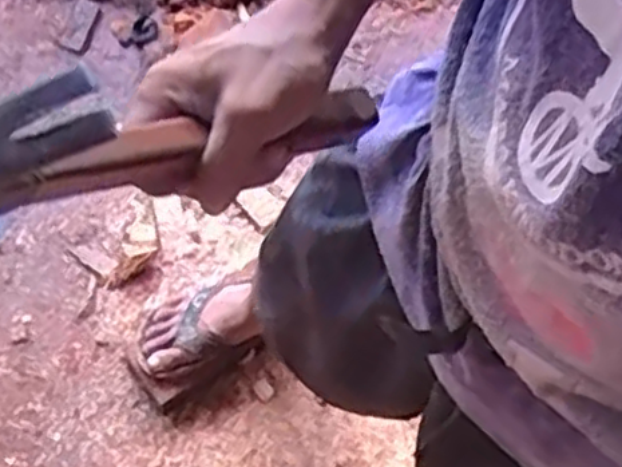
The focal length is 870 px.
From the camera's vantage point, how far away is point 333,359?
0.764 meters

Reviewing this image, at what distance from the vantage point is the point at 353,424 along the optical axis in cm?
131.4

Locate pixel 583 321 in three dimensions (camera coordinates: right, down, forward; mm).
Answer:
(111, 37, 367)

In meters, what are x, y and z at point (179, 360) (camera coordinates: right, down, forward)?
(-0.196, 0.190, 1.262)

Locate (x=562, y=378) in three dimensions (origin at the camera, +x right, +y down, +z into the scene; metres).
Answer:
(0.121, 0.071, 0.428)

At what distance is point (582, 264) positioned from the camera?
1.126 ft

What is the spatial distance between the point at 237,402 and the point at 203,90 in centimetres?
96.7

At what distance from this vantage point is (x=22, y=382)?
132.3 centimetres

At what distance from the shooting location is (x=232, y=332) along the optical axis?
4.123 ft

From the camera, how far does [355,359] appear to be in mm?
709

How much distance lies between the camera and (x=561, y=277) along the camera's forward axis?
35.9cm

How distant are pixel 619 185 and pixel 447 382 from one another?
9.77 inches

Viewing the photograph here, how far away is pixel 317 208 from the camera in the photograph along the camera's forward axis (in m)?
0.680

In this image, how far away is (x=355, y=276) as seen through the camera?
0.632 metres
